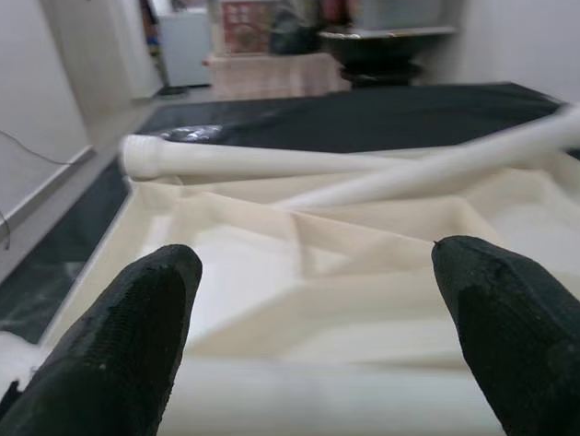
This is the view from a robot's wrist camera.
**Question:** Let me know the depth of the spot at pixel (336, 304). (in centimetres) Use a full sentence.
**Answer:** The spot at pixel (336, 304) has a depth from the camera of 23.4 cm.

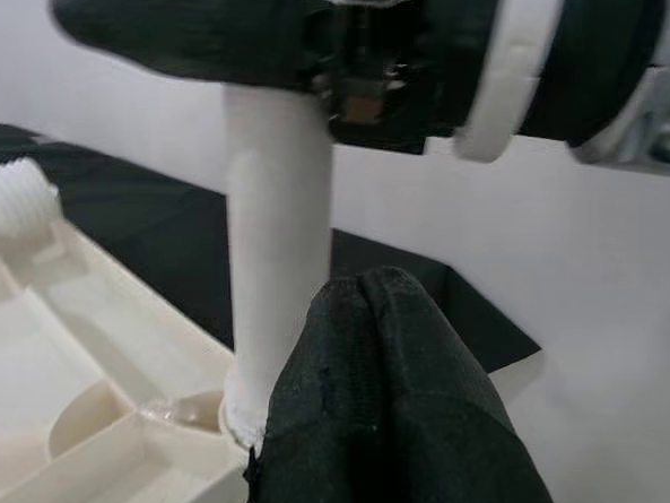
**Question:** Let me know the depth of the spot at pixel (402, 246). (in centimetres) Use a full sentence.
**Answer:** The spot at pixel (402, 246) has a depth from the camera of 44.0 cm.

